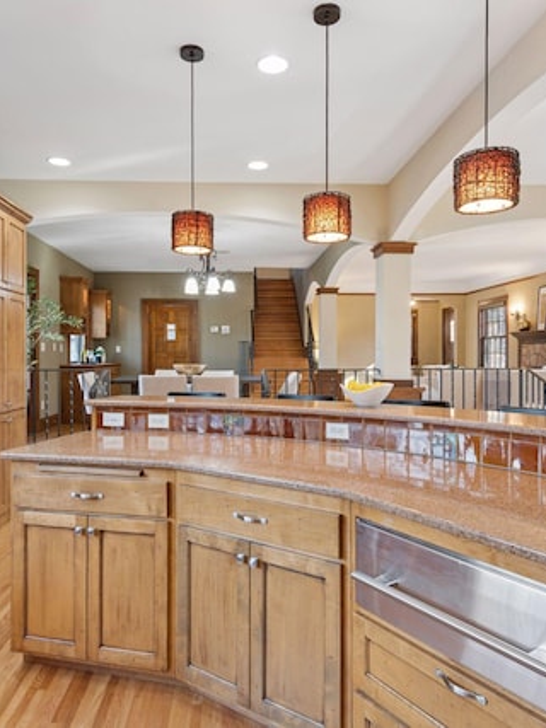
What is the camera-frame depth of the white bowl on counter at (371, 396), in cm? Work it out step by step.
Edges: (342, 390), (393, 388)
Physical size across the view ≈ 22.3 cm
Size in pixels = √((393 - 342)² + (390 - 388)²) = 51 px
Focal length ≈ 560 px
Depth = focal length · physical size / size in pixels = 560 · 22.3 / 51 = 244.9 cm
